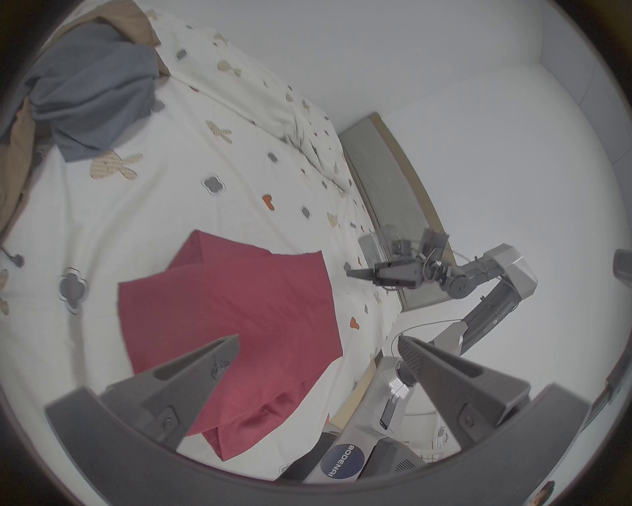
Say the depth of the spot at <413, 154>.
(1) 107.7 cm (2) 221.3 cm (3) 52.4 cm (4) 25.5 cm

(1)

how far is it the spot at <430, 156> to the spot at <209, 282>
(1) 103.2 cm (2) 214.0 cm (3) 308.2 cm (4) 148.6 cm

(4)

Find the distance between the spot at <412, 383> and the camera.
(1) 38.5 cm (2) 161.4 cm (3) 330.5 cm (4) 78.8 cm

(1)

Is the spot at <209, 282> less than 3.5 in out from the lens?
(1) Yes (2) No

(2)

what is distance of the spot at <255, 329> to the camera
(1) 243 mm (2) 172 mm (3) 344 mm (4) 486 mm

(2)

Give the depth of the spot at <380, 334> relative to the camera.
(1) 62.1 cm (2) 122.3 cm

(1)

